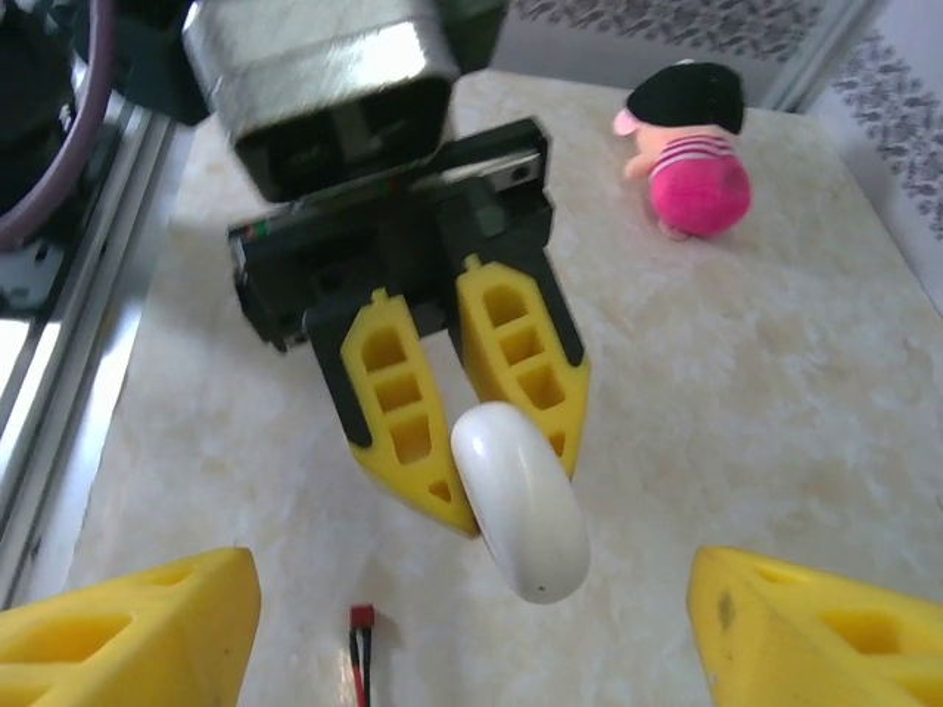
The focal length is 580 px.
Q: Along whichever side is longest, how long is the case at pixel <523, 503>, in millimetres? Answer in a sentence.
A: The longest measurement of the case at pixel <523, 503> is around 49 mm.
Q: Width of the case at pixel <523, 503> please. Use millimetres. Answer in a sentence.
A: The breadth of the case at pixel <523, 503> is about 23 mm.
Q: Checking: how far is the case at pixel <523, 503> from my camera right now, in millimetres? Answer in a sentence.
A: The distance from the camera to the case at pixel <523, 503> is 126 mm.
